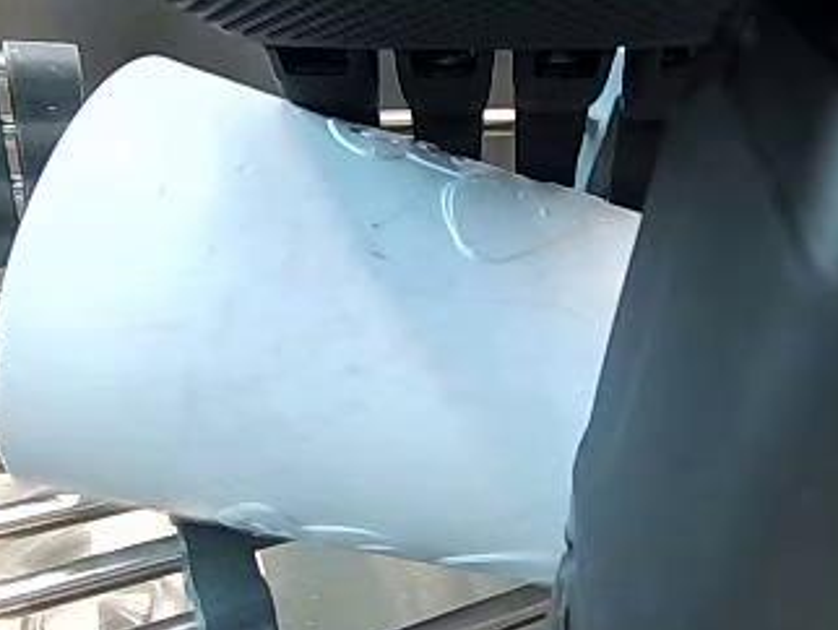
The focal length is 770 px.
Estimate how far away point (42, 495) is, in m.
0.123
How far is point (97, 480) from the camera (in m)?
0.092
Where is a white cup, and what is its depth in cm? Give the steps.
Location: (295, 355)
Opposite edges: (252, 533), (350, 128)
Size in the image = sqrt((350 - 252)^2 + (533 - 128)^2) = 417 px
True size: about 5.1 cm
Distance from the camera = focal length * true size / size in the image = 770 * 5.1 / 417 = 9.4 cm
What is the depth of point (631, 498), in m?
0.069
